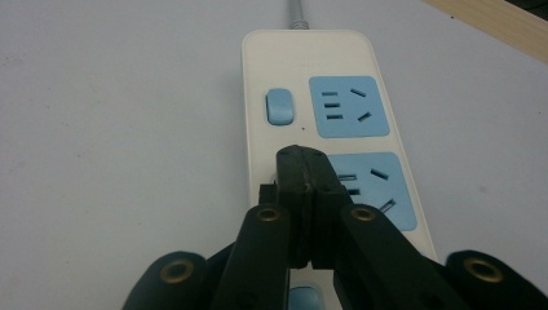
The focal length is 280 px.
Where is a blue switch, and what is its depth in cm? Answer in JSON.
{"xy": [281, 114], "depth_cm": 12.4}
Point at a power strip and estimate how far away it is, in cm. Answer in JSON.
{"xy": [318, 107], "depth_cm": 12.9}
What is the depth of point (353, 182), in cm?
11.5
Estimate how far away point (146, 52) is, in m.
0.17
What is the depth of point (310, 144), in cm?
12.2
